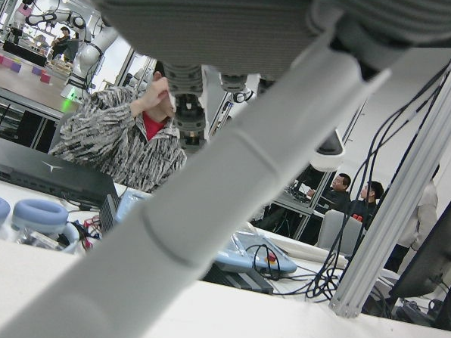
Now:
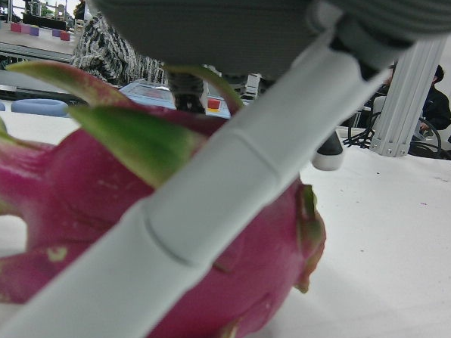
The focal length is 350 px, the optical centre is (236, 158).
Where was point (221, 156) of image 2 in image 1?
moved
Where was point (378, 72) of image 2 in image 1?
on the gripper
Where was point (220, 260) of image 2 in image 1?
out of view
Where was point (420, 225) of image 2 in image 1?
out of view
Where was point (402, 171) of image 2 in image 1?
out of view
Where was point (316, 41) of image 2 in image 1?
on the gripper
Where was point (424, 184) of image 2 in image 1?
out of view
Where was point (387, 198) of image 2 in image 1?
out of view
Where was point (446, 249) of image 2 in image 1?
out of view
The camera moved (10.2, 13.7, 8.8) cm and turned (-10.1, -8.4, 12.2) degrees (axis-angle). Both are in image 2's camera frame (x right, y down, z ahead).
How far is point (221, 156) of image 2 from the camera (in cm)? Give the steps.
Same point in image 1: it moved, so can't triangulate
Estimated depth: about 6.8 cm
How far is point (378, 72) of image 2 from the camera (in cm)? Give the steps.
Same point in image 1: it moves with the camera, so can't triangulate
Estimated depth: about 7.4 cm
